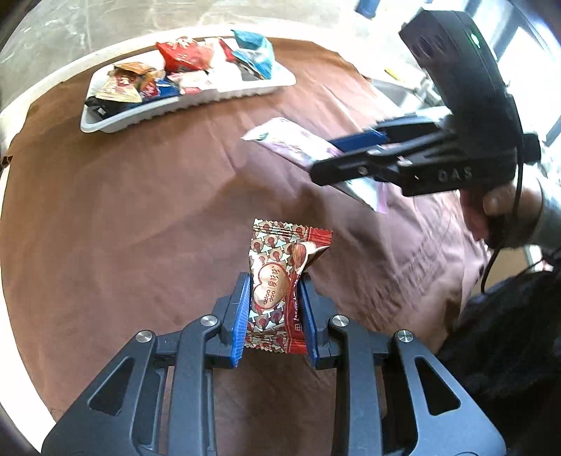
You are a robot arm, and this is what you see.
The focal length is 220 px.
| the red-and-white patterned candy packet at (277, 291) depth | 4.0 in |
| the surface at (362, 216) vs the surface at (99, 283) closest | the surface at (99, 283) |
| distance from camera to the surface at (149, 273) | 5.0 in |
